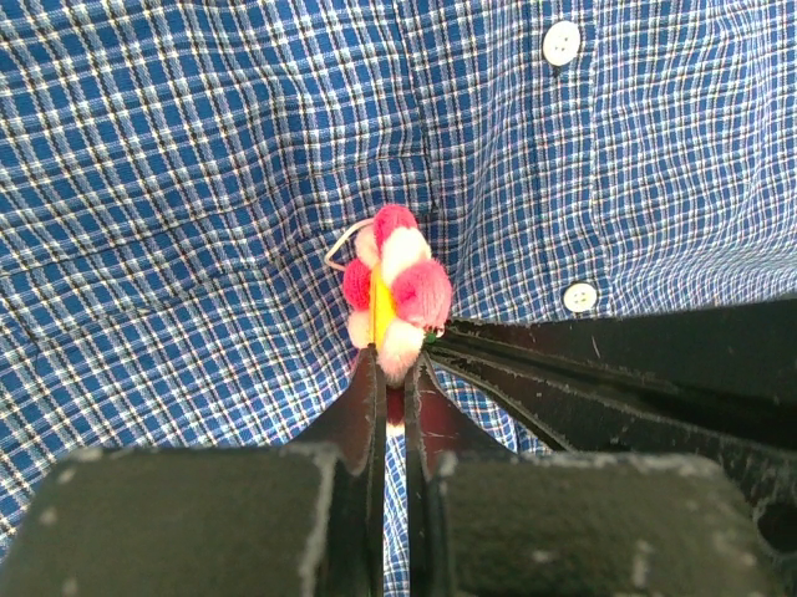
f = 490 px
The distance from the fingertips to the blue checked garment @ (x=192, y=146) is 3.2 inches.
